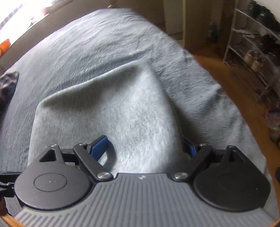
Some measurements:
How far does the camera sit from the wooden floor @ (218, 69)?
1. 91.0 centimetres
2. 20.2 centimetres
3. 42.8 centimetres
1. 91.0 centimetres
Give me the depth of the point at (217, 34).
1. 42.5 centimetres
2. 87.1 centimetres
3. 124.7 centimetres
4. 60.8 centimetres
2. 87.1 centimetres
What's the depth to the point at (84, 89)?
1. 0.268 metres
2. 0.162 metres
2. 0.162 metres
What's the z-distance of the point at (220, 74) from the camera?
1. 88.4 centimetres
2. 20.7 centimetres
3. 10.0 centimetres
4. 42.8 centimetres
1. 88.4 centimetres
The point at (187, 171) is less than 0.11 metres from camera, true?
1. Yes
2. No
1. Yes
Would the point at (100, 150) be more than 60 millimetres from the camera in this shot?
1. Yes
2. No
1. Yes
